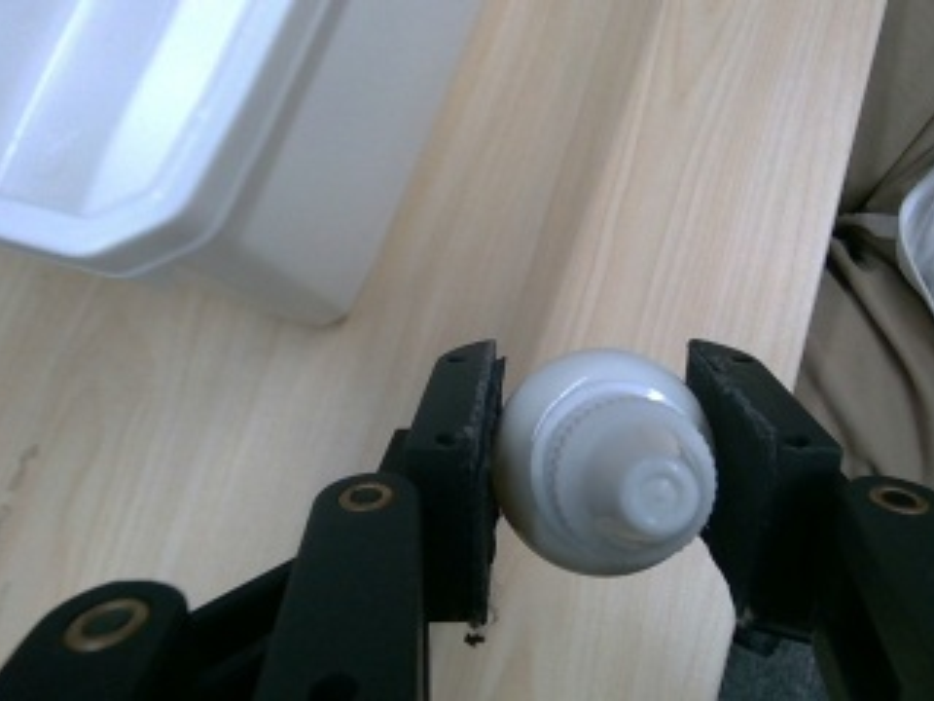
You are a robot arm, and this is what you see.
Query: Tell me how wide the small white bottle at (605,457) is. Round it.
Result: 3 cm
